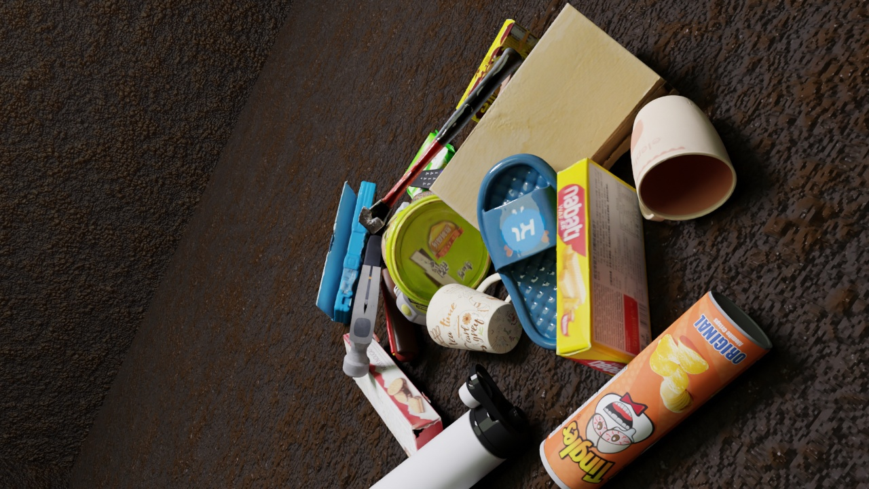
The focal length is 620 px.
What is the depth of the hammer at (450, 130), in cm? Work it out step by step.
Opposite edges: (516, 50), (364, 228)
True span across the line of sight ≈ 32.8 cm
Span in the image = √((516 - 364)² + (228 - 50)²) = 234 px
Depth = focal length × true span / span in the image = 620 × 32.8 / 234 = 86.9 cm
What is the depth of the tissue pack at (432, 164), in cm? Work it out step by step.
Opposite edges: (449, 144), (410, 197)
True span across the line of sight ≈ 10.9 cm
Span in the image = √((449 - 410)² + (197 - 144)²) = 66 px
Depth = focal length × true span / span in the image = 620 × 10.9 / 66 = 102.4 cm
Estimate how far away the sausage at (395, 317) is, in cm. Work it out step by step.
Opposite edges: (386, 269), (399, 361)
True span across the line of sight ≈ 13.8 cm
Span in the image = √((399 - 386)² + (361 - 269)²) = 93 px
Depth = focal length × true span / span in the image = 620 × 13.8 / 93 = 92.0 cm
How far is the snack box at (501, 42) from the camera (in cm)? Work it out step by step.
Opposite edges: (532, 34), (472, 119)
True span across the line of sight ≈ 15.4 cm
Span in the image = √((532 - 472)² + (119 - 34)²) = 104 px
Depth = focal length × true span / span in the image = 620 × 15.4 / 104 = 91.8 cm
